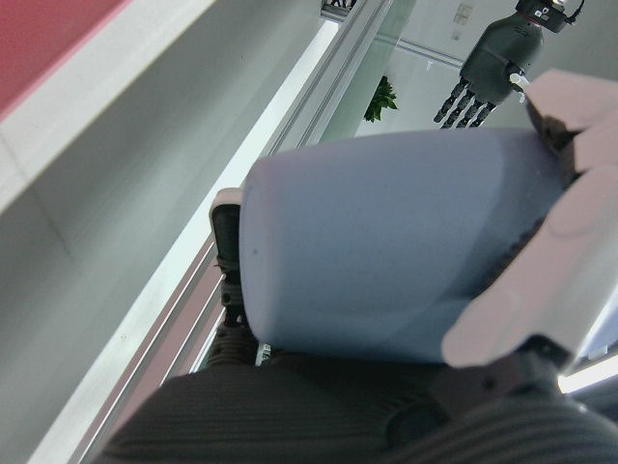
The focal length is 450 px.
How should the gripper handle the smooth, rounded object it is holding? Hold it with a gentle but steady grip so that it doesn't slip or get squashed.
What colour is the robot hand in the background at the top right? The robot hand in the background is dark grey or black.
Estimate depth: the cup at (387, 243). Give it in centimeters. 10.0
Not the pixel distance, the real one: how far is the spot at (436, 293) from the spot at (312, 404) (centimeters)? 3.8
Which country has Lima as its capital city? Peru
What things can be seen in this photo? There is a smooth pale object held by robot fingers, another robot hand, some green leaves and a light-coloured wall or panel.
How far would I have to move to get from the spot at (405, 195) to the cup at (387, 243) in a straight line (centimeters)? 1.1
